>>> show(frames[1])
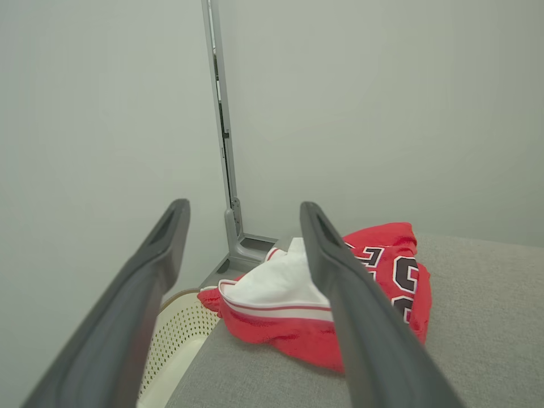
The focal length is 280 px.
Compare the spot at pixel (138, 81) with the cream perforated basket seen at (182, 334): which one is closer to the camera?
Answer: I'd say the spot at pixel (138, 81).
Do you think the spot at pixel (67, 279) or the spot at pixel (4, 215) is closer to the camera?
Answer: Looks like the spot at pixel (4, 215).
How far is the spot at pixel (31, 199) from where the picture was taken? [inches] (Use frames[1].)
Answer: The camera is 15.2 inches from the spot at pixel (31, 199).
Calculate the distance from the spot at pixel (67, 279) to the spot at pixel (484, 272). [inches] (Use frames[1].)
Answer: Roughly 26.4 inches in a straight line.
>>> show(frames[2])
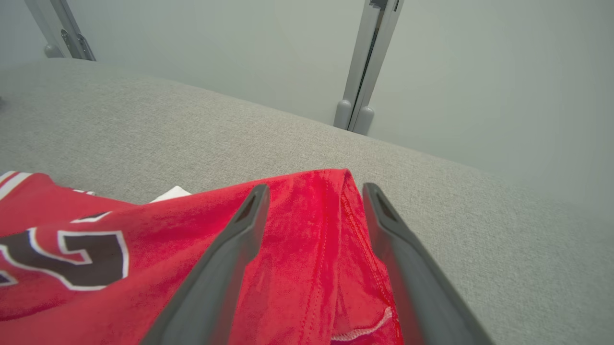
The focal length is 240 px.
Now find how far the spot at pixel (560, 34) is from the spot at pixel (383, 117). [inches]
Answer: Close to 15.1 inches.
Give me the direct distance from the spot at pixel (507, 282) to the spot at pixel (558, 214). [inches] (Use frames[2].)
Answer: Somewhere around 6.7 inches.
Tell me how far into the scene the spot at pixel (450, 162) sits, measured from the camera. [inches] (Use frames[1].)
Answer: About 31.3 inches.
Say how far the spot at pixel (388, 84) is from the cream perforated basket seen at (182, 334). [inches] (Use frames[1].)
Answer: Roughly 33.0 inches.
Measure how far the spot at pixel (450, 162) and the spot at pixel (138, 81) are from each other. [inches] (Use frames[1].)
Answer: Roughly 32.0 inches.
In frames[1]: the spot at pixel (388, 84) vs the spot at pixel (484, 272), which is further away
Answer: The spot at pixel (388, 84) is further.
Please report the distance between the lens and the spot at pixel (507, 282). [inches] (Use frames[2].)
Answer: Approximately 8.4 inches.
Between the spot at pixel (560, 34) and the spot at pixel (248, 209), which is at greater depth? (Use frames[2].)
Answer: The spot at pixel (560, 34) is further.
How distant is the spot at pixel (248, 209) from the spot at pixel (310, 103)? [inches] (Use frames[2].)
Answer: It's about 26.1 inches.
